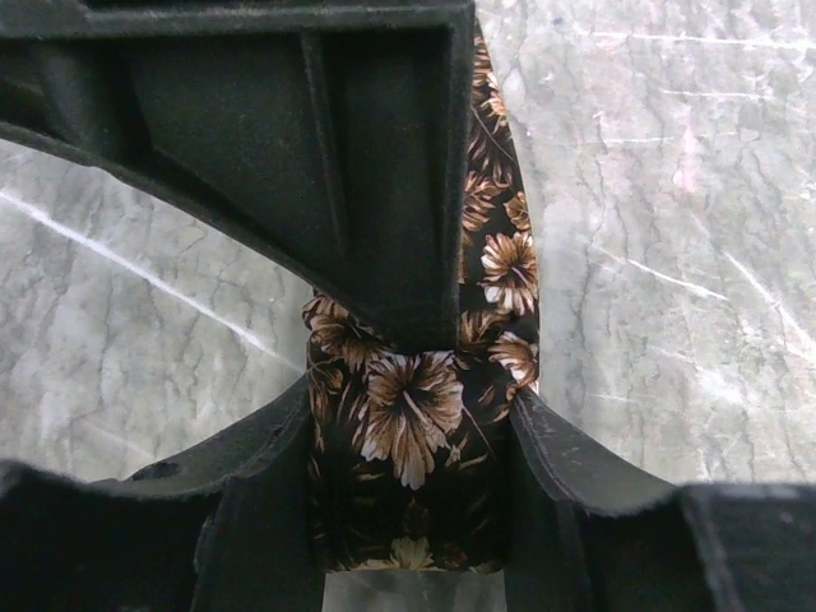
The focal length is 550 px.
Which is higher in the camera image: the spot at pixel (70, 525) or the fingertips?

the fingertips

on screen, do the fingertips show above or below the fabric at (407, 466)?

above

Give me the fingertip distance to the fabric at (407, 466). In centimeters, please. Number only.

4.1

